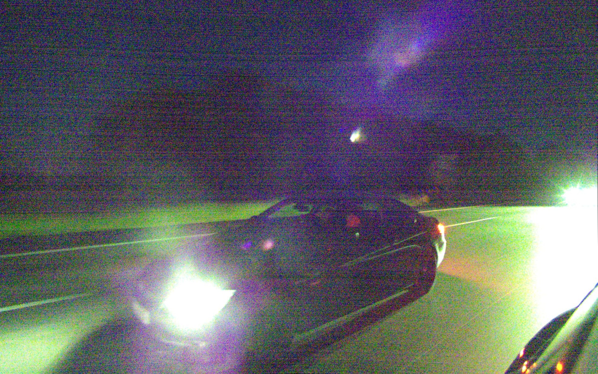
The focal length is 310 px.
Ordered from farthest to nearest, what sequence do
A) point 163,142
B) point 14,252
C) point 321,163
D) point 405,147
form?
point 405,147 → point 321,163 → point 163,142 → point 14,252

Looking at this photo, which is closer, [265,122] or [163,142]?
[163,142]

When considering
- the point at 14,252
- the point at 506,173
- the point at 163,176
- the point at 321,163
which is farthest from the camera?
the point at 506,173

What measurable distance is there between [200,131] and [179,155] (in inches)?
140

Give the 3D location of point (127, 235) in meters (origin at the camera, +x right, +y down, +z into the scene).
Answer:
(-5.09, 1.51, 9.38)

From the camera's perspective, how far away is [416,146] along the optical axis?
148 feet

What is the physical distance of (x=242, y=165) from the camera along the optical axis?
26.8m

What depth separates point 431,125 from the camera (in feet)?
146

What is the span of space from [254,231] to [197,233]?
2.00 metres

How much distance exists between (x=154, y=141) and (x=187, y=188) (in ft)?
12.6

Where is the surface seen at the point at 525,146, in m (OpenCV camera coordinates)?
(56.07, -8.66, 75.22)

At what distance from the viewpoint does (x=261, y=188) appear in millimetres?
26579

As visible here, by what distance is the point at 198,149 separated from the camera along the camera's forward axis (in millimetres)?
24664

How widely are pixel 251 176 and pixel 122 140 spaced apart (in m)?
10.3

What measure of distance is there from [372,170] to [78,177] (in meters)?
27.3

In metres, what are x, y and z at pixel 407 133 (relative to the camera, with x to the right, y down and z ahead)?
(17.18, -7.28, 47.15)

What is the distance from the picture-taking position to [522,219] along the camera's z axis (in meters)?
13.7

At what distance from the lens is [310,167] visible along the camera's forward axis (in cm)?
2998

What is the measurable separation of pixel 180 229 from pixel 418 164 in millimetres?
37124

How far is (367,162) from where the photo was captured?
3455cm

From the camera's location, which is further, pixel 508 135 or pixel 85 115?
pixel 508 135

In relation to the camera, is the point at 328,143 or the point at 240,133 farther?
the point at 328,143

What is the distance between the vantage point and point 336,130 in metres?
30.4
